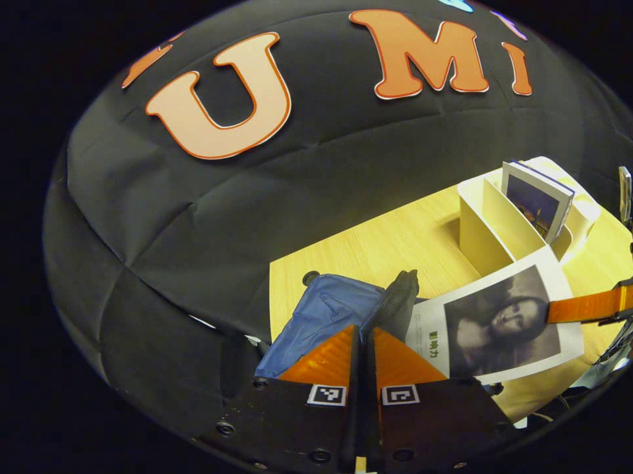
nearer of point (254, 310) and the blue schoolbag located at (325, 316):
blue schoolbag located at (325, 316)
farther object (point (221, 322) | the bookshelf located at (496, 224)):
point (221, 322)
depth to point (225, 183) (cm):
48.7
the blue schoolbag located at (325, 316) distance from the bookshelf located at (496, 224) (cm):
46.0
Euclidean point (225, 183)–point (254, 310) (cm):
50.3
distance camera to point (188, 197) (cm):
47.6
